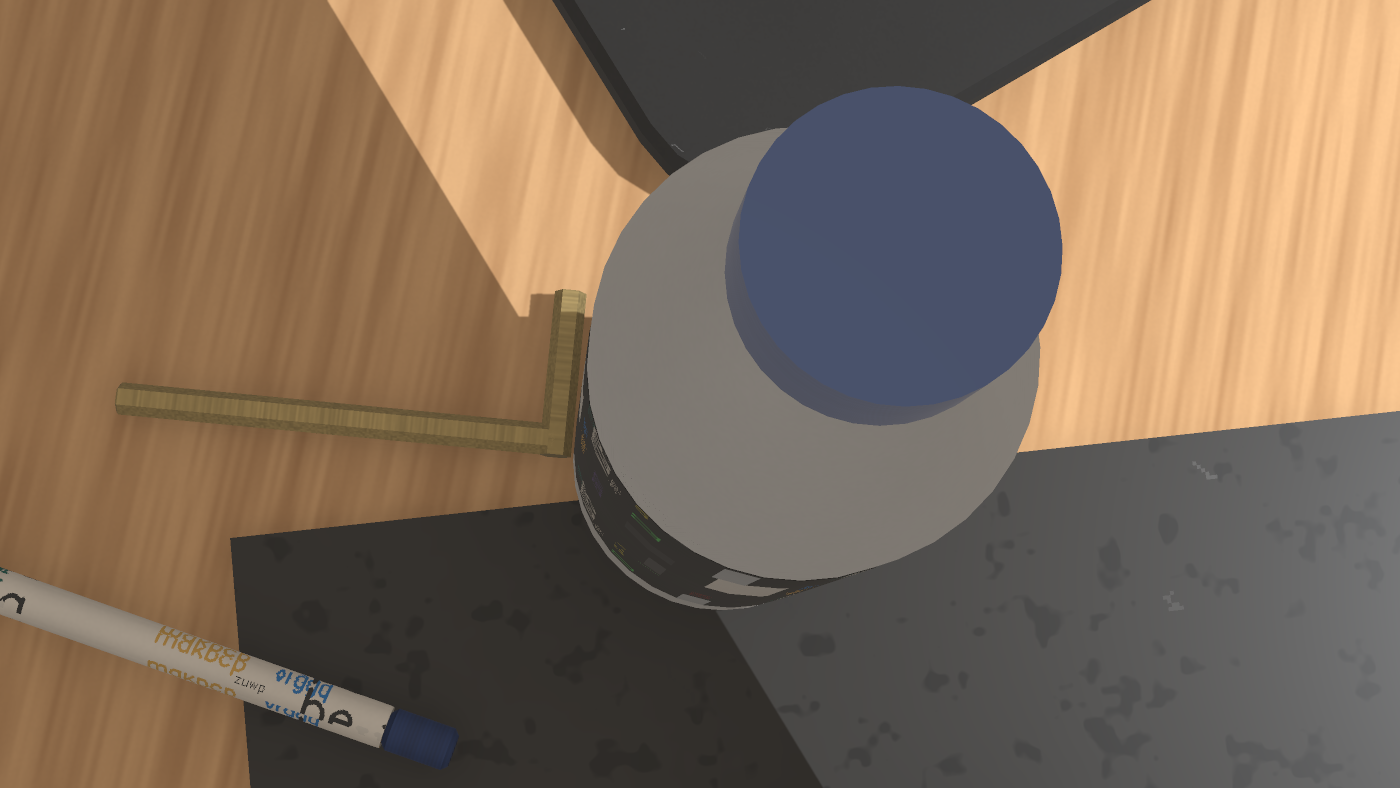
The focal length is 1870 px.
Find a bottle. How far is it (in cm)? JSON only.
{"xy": [819, 348], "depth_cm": 16.9}
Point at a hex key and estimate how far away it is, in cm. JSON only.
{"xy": [393, 420], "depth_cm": 33.5}
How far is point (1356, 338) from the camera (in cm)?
35.8
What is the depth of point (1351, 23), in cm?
36.8
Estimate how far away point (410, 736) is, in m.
0.322
